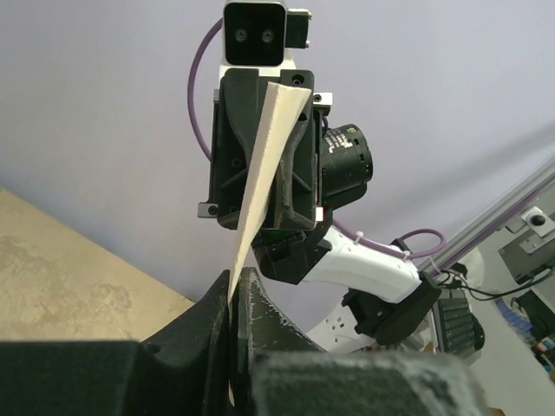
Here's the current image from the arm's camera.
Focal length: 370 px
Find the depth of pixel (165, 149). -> 734 mm
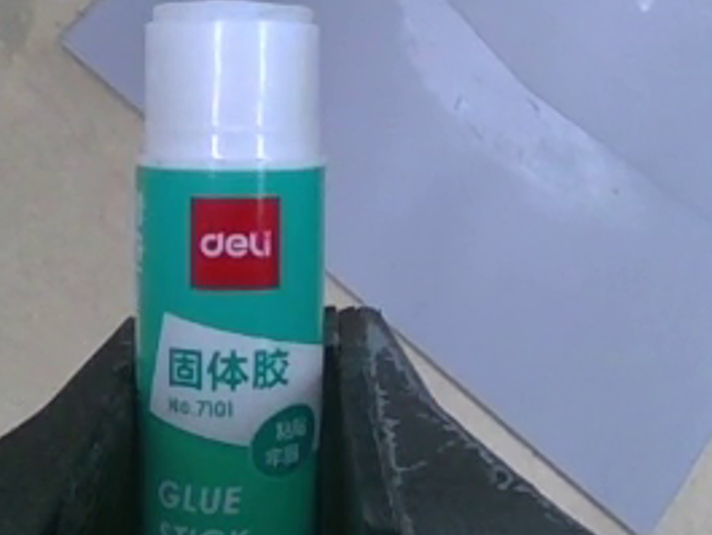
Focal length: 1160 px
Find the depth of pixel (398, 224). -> 333 mm
